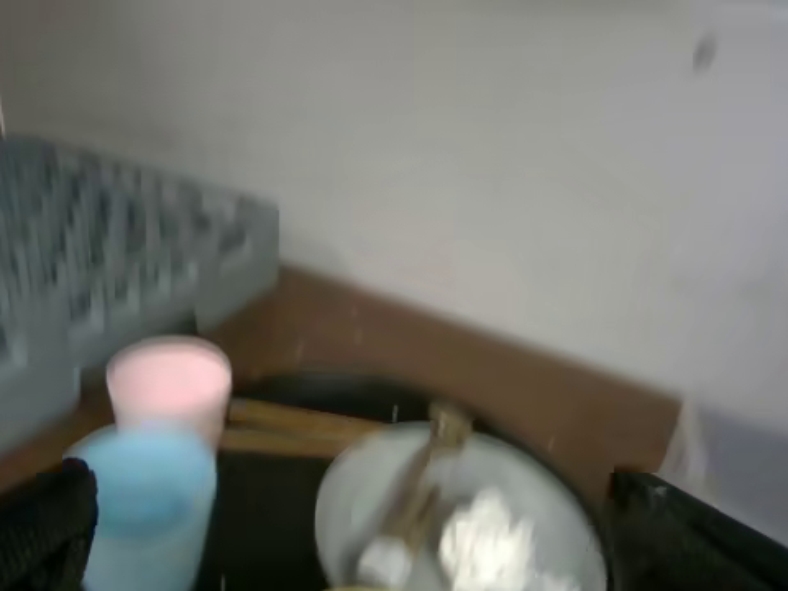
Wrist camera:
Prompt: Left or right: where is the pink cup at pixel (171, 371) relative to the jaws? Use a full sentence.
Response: The side of the gripper that the pink cup at pixel (171, 371) is on is the left.

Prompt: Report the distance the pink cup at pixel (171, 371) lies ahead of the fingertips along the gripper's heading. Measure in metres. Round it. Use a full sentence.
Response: Counting only the direction the gripper points, the pink cup at pixel (171, 371) is ahead of the jaw tips by 0.25 metres.

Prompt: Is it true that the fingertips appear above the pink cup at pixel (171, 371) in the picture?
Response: No.

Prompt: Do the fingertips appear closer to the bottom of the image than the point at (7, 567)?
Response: No.

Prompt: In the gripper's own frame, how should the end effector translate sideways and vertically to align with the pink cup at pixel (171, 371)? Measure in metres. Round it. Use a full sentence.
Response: Aligning the claw with the pink cup at pixel (171, 371) in the gripper's frame takes 0.13 metres to the left and 0.13 metres down.

